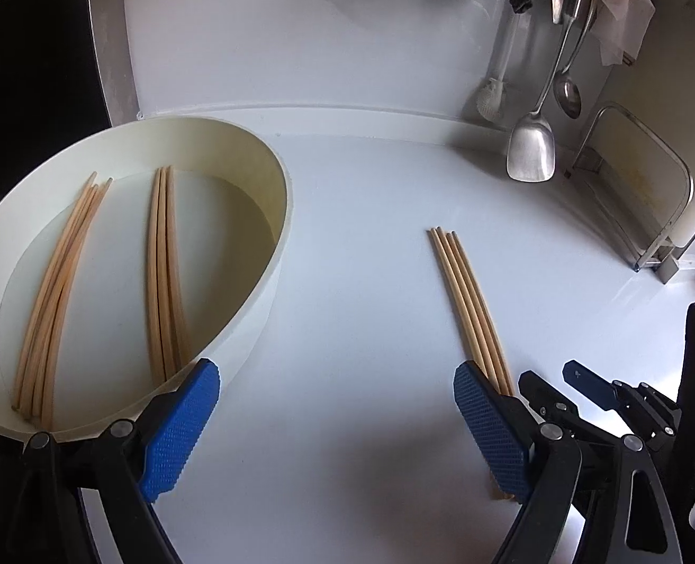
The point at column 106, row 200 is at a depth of 24.5 centimetres.
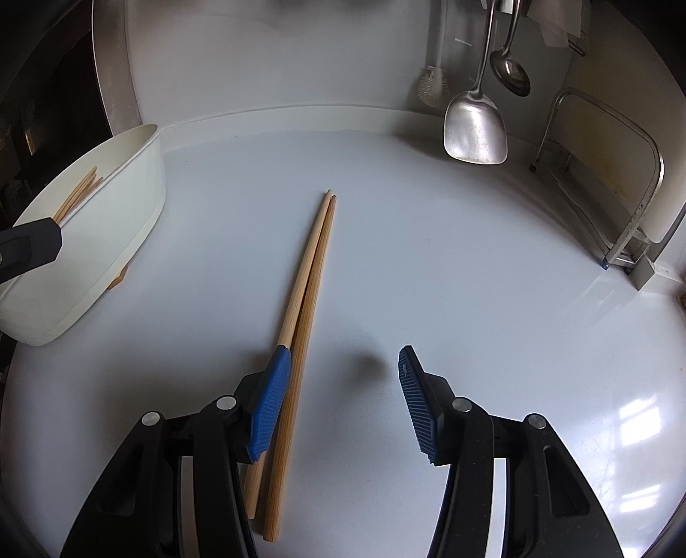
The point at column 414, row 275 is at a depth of 17.2 centimetres.
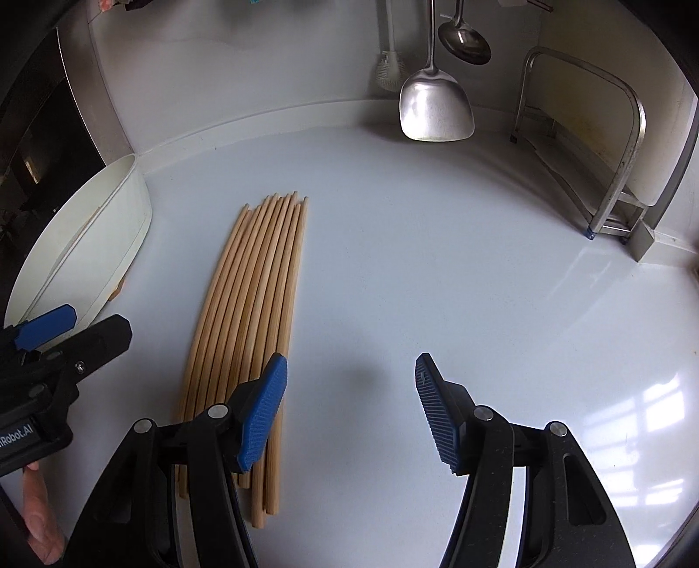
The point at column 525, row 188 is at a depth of 23.6 centimetres.
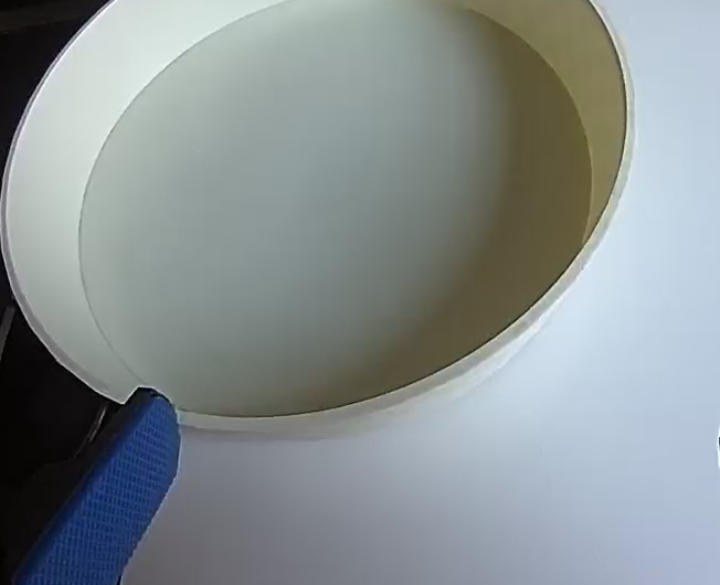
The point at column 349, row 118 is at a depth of 33.9 centimetres.
